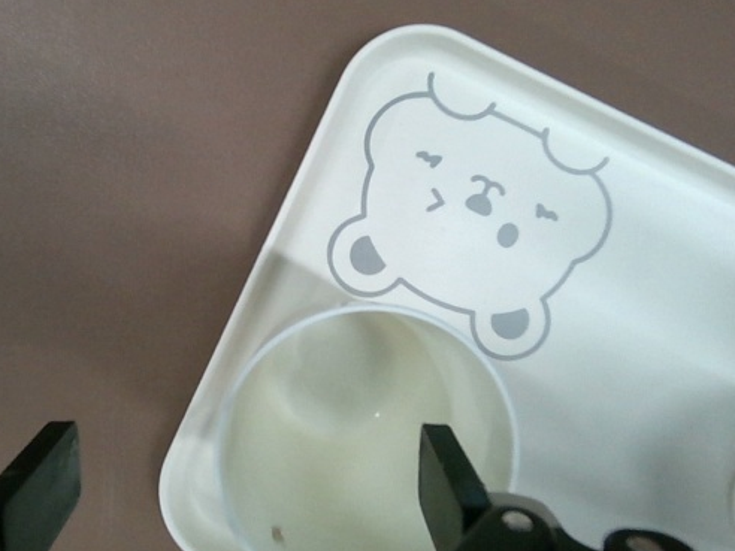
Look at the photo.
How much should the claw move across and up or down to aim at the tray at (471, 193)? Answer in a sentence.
Correction is 8 centimetres right and 7 centimetres up.

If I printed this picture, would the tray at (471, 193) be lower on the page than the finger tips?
No.

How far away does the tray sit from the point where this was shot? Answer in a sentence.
The tray sits about 22 centimetres away.

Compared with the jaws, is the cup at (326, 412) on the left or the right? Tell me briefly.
Right, judging by the image.

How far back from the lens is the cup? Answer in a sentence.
The depth is 22 centimetres.

